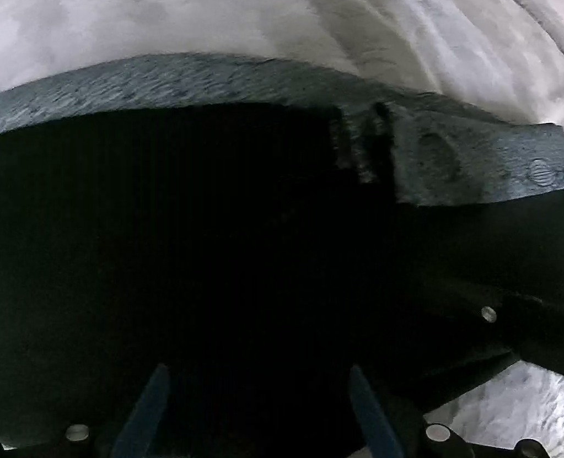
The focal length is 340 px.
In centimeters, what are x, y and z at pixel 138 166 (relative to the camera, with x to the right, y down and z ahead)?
(-6.7, -3.1, 14.7)

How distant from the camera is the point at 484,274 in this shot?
6.28 inches

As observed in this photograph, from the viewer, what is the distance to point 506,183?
19.4 centimetres

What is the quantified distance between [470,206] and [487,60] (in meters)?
0.17

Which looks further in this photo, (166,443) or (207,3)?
(207,3)

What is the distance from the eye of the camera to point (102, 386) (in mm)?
122

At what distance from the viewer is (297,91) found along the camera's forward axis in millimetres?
174

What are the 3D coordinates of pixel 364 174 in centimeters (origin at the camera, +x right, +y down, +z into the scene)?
(4.2, -2.8, 17.0)

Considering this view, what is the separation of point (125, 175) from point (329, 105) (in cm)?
11.2

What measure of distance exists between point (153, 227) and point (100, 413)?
89 millimetres

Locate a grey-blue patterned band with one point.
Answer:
(199, 82)

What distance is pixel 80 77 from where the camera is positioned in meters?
0.15

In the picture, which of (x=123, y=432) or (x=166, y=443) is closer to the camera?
(x=123, y=432)

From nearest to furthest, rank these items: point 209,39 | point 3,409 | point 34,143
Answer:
point 3,409
point 34,143
point 209,39

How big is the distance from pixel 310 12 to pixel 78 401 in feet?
0.86

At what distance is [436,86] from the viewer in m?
0.20

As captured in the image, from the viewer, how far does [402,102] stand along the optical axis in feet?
0.62

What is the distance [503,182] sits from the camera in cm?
19.4
